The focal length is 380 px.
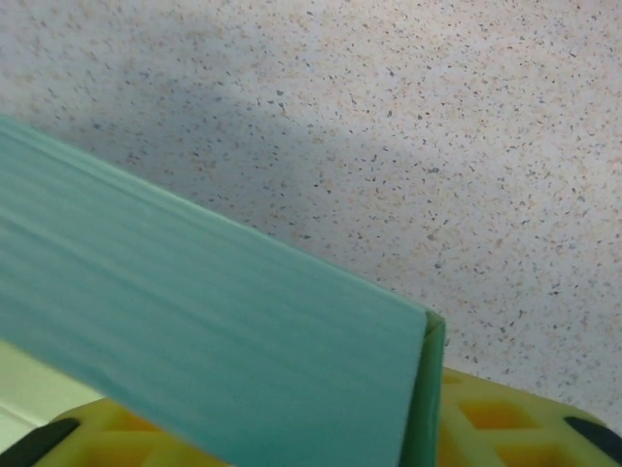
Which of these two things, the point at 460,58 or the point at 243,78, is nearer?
the point at 243,78

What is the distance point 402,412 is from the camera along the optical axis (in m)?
0.066

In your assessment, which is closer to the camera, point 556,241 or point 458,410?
point 458,410

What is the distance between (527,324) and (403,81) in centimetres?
17.2

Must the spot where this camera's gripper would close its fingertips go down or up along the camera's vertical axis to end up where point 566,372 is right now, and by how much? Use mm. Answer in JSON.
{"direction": "down", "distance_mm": 42}

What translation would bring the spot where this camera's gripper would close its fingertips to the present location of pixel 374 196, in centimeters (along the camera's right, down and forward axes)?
(3.6, -5.9, 13.6)

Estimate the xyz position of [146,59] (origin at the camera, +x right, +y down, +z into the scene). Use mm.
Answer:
(-104, -111, 236)

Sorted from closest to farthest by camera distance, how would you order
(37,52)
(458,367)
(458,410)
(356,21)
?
(458,410), (458,367), (37,52), (356,21)

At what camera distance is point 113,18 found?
0.792 ft

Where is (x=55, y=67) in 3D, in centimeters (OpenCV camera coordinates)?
(-15.5, -10.2, 22.7)

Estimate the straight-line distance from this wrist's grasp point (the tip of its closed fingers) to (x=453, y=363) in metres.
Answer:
0.141

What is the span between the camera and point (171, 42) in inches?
9.52

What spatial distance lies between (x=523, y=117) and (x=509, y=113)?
0.033 ft

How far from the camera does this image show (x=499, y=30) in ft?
0.919

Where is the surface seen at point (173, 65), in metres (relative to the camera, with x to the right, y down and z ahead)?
(-0.087, -0.108, 0.237)

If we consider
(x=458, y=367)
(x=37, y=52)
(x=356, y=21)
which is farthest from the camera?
(x=356, y=21)

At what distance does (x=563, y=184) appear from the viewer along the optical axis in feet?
0.816

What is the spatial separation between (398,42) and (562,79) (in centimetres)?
12.3

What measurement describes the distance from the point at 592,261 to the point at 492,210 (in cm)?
7.0

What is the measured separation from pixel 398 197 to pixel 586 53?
0.655 feet

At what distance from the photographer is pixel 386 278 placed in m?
0.216

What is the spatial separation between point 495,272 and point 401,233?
2.38 inches

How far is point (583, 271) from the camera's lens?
23.2cm

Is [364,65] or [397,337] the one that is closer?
[397,337]

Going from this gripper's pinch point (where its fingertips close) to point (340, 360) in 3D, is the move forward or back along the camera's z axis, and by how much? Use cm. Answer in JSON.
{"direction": "back", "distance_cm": 2.3}

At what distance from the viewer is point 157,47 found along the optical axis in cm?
24.0

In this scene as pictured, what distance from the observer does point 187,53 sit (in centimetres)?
24.1
